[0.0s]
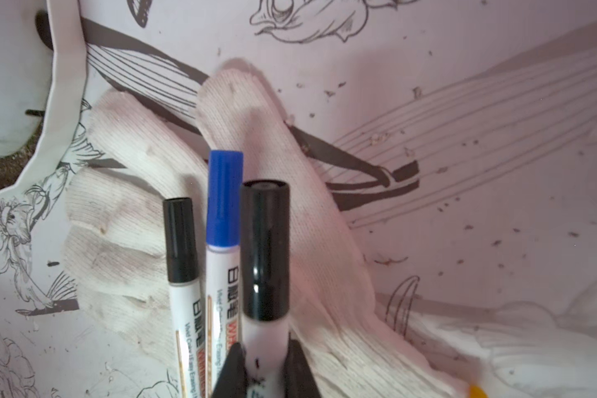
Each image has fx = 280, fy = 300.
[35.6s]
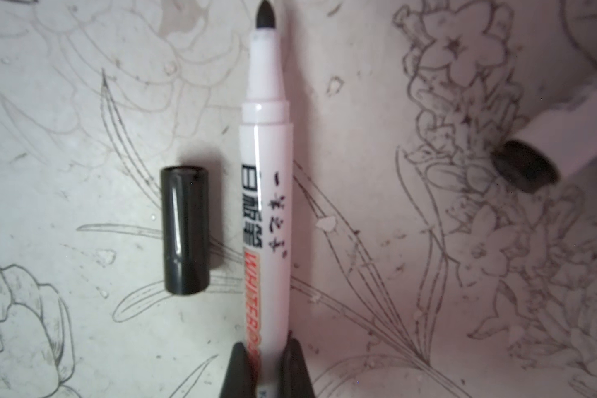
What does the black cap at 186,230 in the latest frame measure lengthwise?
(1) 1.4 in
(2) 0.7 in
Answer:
(1) 1.4 in
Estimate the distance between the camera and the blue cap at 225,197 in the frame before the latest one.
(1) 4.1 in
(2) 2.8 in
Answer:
(1) 4.1 in
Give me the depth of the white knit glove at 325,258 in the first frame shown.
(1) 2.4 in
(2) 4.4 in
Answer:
(2) 4.4 in
